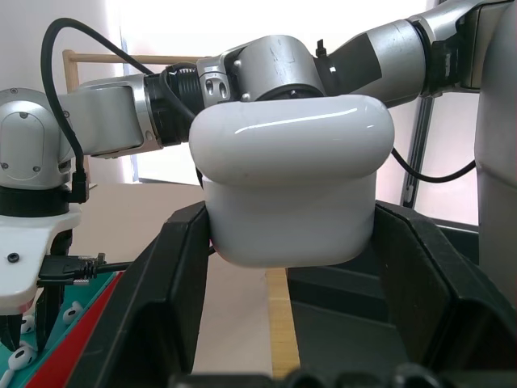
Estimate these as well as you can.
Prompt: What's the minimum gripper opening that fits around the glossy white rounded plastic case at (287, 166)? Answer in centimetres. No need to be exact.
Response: 5 centimetres

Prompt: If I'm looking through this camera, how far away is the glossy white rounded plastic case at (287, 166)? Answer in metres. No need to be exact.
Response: 0.08 metres

